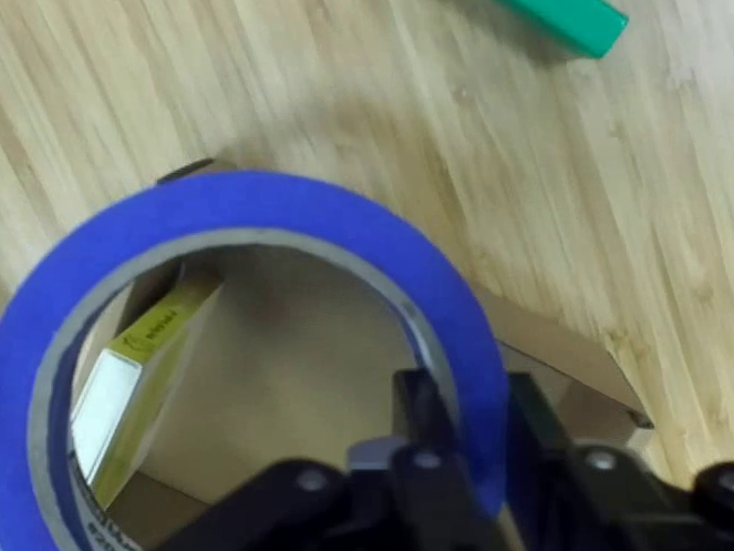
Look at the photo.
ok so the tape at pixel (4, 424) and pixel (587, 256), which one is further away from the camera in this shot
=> Pixel (587, 256), I'd say.
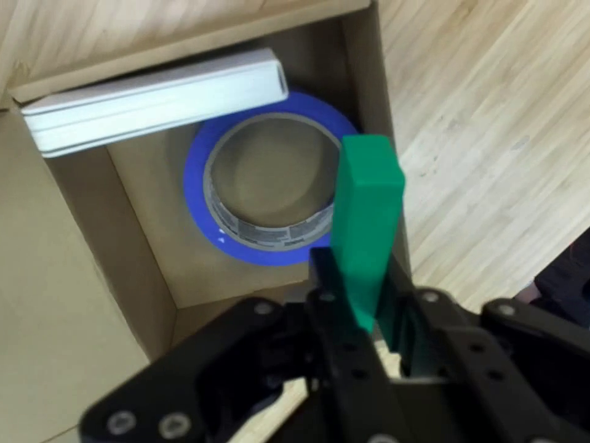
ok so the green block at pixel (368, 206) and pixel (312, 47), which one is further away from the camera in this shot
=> Pixel (312, 47), I'd say.
